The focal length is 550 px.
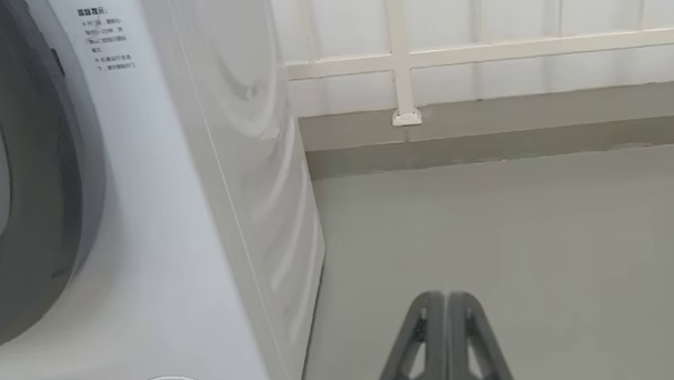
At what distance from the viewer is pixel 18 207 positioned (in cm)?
46.3

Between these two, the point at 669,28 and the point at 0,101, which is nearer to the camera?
the point at 0,101

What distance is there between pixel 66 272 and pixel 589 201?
2.772 feet

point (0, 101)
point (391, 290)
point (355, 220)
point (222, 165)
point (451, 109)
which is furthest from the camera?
point (451, 109)

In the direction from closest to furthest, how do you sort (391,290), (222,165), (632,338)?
1. (222,165)
2. (632,338)
3. (391,290)

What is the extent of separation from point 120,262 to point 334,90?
813 mm

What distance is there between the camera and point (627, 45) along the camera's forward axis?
1.132 m

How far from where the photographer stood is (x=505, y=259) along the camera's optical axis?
85.4 cm

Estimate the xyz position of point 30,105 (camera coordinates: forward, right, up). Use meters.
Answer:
(0.413, -0.209, 0.058)

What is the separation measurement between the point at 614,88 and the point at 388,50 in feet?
1.869

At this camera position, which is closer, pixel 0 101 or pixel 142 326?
pixel 0 101

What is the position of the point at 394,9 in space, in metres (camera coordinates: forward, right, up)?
(1.091, 0.117, 0.359)

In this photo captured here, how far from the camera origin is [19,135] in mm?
428

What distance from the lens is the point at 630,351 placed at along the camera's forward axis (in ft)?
2.053

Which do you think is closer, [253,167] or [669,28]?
[253,167]

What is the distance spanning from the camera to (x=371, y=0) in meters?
1.155

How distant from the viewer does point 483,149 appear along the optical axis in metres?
1.163

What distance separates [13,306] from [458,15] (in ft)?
3.241

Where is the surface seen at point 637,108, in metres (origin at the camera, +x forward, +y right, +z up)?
(1.143, 0.677, 0.188)

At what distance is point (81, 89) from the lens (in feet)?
1.436

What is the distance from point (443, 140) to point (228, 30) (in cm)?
67.6

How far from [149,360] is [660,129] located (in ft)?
3.558

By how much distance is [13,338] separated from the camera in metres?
0.519
